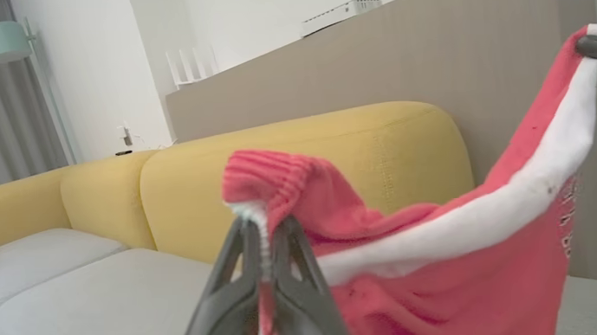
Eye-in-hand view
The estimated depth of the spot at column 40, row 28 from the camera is 2.77 m.
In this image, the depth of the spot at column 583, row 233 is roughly 0.86 m.
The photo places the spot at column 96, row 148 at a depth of 2.67 m.
